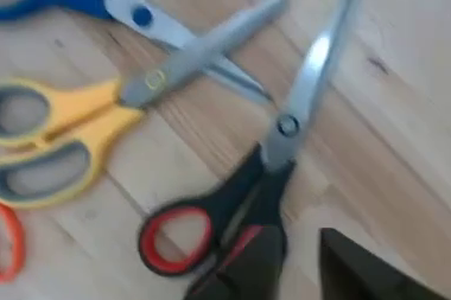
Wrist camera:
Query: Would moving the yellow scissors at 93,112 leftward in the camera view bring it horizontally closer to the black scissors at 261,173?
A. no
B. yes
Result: A.
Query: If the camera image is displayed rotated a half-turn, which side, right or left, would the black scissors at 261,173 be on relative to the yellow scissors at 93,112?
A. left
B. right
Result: A.
